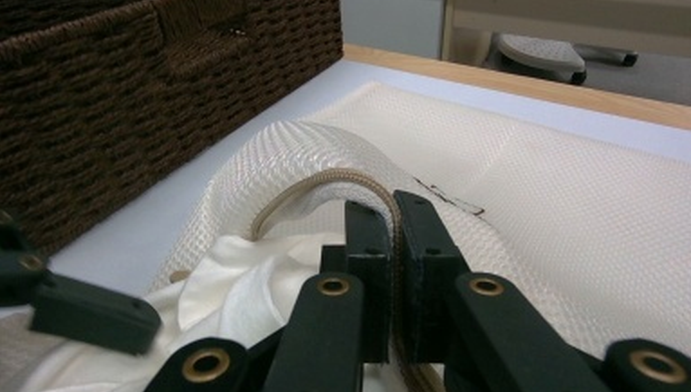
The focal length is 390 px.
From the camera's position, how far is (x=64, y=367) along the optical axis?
11.7cm

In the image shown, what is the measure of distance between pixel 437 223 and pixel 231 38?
292mm

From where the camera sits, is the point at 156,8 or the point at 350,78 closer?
the point at 156,8

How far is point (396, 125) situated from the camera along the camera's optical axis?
1.099 ft

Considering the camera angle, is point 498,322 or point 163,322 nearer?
point 498,322

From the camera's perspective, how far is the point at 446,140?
0.314 metres

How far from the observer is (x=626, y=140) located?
0.299 meters

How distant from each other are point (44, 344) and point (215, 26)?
0.254 m

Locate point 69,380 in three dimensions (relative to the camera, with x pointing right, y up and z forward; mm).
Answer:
(-81, -54, 114)

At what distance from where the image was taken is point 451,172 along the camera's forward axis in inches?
11.09

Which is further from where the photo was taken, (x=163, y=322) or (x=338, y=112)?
(x=338, y=112)

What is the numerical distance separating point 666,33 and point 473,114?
45.47 inches

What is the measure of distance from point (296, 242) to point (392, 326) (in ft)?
0.199

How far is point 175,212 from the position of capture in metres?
0.274

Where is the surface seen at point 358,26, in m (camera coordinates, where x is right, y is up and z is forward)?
(0.049, 0.656, 1.517)

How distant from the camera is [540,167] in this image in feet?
0.916

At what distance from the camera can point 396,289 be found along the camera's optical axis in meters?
0.088

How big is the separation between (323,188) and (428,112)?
0.248 m

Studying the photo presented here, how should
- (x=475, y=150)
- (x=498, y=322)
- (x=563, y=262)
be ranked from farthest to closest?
(x=475, y=150), (x=563, y=262), (x=498, y=322)

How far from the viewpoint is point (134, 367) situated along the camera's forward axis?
0.126m

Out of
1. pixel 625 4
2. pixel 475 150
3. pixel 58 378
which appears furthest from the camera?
pixel 625 4

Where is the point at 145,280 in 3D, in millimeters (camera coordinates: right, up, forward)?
(-117, -49, 229)

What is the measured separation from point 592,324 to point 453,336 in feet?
0.493
